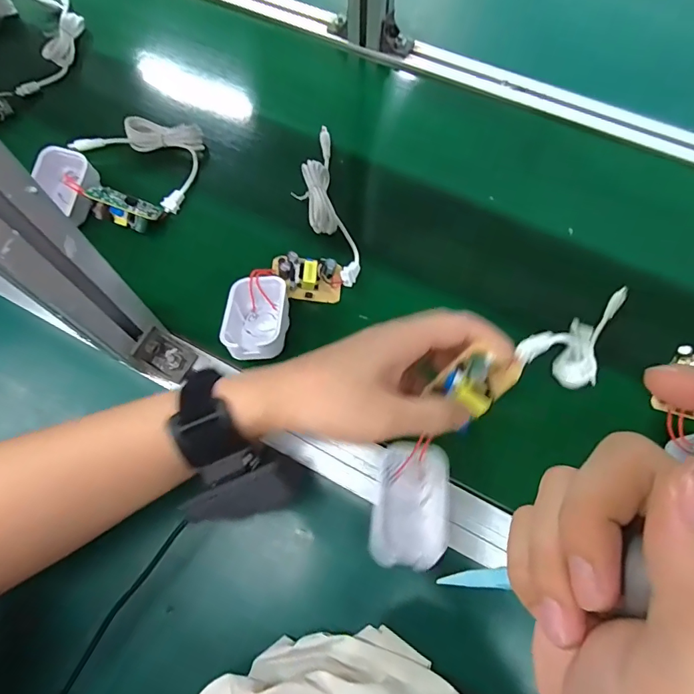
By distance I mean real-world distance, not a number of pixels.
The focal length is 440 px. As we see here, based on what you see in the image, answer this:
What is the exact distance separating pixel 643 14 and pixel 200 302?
66.9cm

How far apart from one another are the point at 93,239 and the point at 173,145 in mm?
129

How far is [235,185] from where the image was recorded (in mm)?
473

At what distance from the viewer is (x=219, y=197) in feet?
1.518

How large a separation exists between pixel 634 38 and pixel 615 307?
0.455 m

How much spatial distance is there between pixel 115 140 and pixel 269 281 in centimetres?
25.4

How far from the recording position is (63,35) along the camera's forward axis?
510mm

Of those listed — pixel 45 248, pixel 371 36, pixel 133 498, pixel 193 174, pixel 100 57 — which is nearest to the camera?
pixel 45 248

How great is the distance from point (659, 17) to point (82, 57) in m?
0.725

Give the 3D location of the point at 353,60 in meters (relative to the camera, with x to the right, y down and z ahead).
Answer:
(0.008, -0.353, 0.545)

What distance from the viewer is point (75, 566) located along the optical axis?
1.040ft

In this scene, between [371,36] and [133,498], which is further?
[371,36]

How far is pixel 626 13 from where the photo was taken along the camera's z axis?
1.903 ft

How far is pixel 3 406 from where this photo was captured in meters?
0.473

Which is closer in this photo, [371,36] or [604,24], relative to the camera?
[371,36]

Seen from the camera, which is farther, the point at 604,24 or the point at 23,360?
the point at 604,24

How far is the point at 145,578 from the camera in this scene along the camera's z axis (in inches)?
10.91

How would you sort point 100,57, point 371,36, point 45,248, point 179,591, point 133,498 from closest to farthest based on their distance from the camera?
point 45,248, point 133,498, point 179,591, point 371,36, point 100,57

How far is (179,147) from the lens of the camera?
45.7cm

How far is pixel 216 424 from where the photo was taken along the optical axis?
24.6 cm

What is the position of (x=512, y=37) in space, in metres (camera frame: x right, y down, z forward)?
(0.237, -0.445, 0.634)

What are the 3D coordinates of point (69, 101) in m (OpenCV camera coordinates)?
(-0.334, -0.296, 0.533)

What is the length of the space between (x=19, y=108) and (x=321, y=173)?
1.176ft
